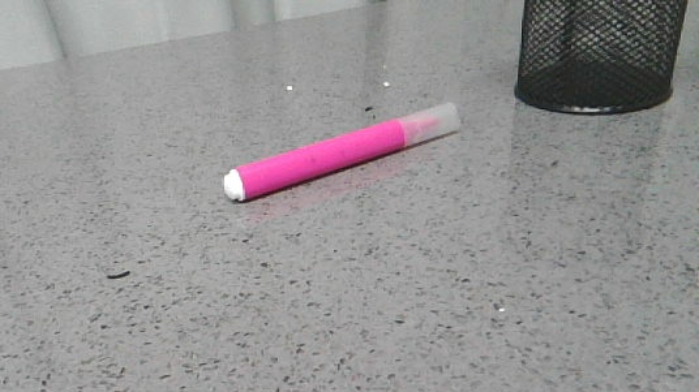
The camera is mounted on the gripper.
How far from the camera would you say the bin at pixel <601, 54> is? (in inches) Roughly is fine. About 13 in.
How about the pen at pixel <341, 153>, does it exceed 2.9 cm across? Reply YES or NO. NO
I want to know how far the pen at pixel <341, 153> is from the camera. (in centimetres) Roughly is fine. 32 cm, roughly.
